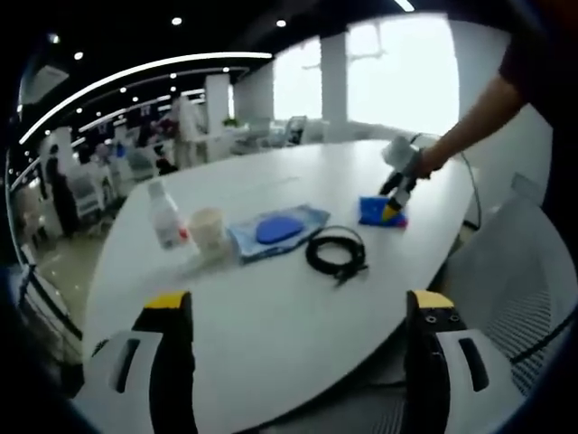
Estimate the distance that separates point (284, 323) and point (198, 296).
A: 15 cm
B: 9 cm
A
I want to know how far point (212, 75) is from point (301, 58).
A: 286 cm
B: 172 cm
A
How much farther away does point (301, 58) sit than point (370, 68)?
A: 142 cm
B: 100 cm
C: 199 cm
B
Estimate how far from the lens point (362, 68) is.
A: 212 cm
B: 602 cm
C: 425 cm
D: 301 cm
A
